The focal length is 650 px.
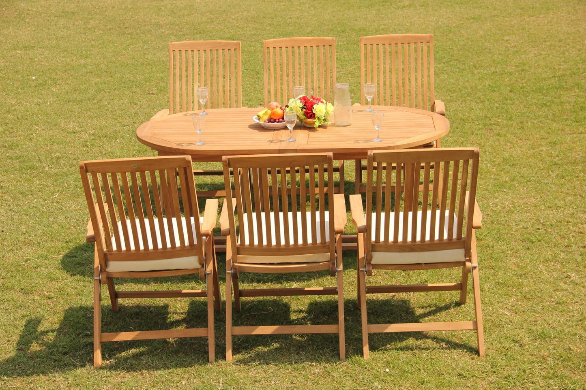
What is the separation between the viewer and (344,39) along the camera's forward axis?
11953 millimetres

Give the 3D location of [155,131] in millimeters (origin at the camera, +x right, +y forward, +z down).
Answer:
(-1072, 5066, -498)

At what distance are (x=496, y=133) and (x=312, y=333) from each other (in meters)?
4.34

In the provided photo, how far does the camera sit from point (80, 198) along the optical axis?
6.14m

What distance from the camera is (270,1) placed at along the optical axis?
48.3ft

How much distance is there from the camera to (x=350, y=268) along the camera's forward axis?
4.83 metres

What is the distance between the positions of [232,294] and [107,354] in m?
1.07

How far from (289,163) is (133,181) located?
862 mm

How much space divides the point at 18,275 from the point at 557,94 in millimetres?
6971

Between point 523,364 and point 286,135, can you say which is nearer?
point 523,364

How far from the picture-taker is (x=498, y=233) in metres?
5.20

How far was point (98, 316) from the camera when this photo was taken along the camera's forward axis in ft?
12.5

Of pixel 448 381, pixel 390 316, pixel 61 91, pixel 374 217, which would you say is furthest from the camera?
pixel 61 91

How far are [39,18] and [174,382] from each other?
1238 cm

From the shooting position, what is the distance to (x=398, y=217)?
11.8 feet

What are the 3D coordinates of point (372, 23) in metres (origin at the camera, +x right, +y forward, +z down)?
(1.57, 12.77, -3.39)

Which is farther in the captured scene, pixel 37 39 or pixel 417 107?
pixel 37 39

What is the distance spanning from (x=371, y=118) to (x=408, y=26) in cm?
814

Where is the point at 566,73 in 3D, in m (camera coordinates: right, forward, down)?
(3.99, 9.45, -1.77)

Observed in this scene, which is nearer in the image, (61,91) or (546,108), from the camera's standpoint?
(546,108)

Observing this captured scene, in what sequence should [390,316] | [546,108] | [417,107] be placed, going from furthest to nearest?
[546,108]
[417,107]
[390,316]

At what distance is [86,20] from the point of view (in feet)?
45.1

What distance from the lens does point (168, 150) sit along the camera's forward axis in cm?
470
